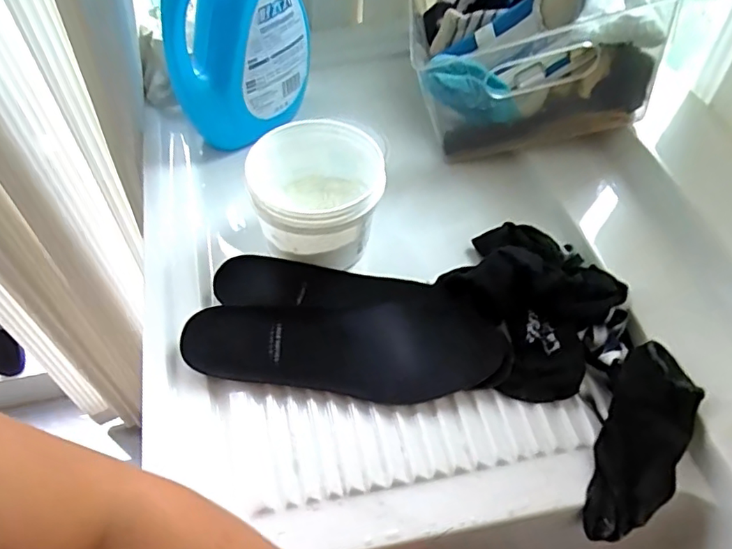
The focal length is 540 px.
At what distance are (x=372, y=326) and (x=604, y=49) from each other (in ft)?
1.142

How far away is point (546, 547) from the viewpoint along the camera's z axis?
19.67 inches

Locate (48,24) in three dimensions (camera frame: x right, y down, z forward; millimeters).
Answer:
(-336, -265, 550)

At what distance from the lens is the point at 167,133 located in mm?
732

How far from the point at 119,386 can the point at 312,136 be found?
73.5 centimetres

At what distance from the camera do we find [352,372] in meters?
0.449

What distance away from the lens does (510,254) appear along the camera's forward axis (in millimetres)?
479

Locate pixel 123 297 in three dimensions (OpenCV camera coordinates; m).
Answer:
(-0.412, 0.039, 0.881)

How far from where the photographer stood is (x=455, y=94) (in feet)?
1.850

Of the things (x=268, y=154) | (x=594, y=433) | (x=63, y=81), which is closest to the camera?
(x=594, y=433)

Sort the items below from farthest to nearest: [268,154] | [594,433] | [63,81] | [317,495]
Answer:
[63,81] > [268,154] > [594,433] > [317,495]

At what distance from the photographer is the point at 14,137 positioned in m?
0.661

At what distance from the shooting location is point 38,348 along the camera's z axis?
3.059ft

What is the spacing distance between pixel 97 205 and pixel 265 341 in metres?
0.469

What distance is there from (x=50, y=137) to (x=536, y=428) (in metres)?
0.682

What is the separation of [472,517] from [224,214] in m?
0.466

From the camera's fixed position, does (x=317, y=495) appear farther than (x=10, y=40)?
No

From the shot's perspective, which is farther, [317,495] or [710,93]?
[710,93]

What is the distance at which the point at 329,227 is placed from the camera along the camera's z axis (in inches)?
18.26

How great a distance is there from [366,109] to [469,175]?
231 mm

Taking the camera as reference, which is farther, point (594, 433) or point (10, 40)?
point (10, 40)

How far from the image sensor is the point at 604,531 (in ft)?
1.409

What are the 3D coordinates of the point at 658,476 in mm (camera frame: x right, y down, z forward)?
(219, 153, 432)
